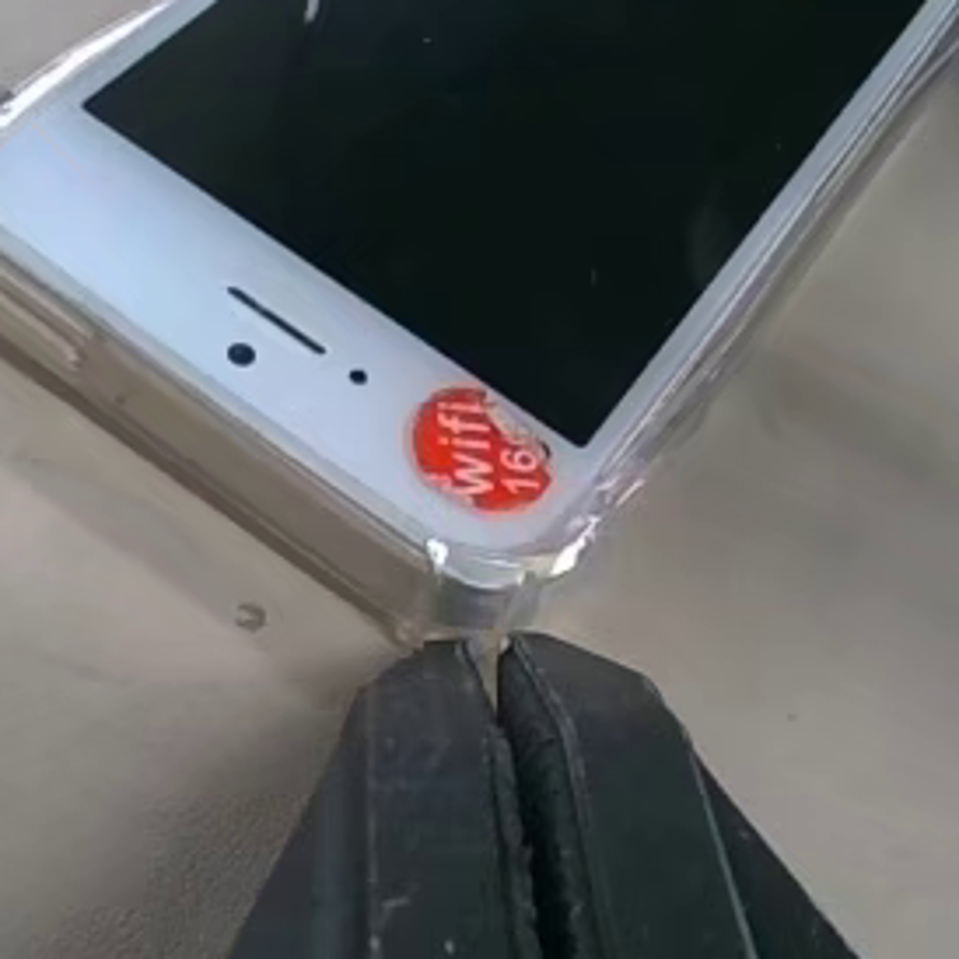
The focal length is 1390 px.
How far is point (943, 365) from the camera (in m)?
0.136
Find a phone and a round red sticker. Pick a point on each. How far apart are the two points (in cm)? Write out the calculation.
Phone: pixel (404, 222), depth ≈ 11.4 cm
Round red sticker: pixel (481, 453), depth ≈ 10.5 cm
Difference in the image plane ≈ 2.1 cm
Depth difference = 11.4 - 10.5 = 0.9 cm
Distance = √(difference in the image plane² + depth difference²) = √(2.1² + 0.9²) = 2.3 cm
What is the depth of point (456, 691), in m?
0.091
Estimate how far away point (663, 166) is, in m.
0.122
